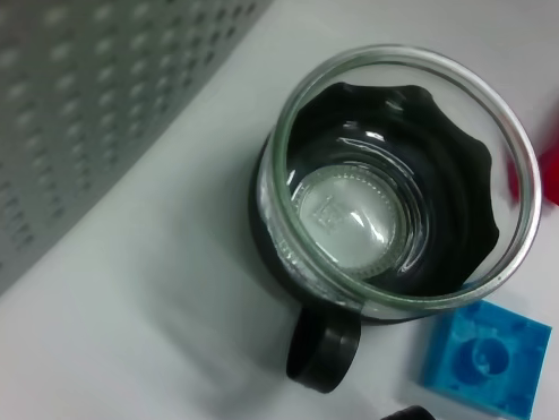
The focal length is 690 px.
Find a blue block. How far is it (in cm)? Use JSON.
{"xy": [484, 358], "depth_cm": 21.9}
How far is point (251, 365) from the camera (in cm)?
22.1
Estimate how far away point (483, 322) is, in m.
0.221
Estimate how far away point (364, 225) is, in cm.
22.8
